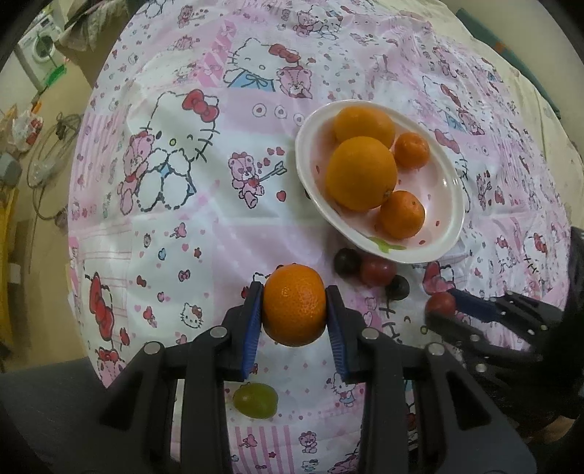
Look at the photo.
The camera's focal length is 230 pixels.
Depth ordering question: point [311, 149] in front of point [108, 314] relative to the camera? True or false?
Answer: False.
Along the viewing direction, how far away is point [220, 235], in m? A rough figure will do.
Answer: 0.16 metres.
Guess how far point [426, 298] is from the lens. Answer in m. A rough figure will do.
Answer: 0.19 metres.
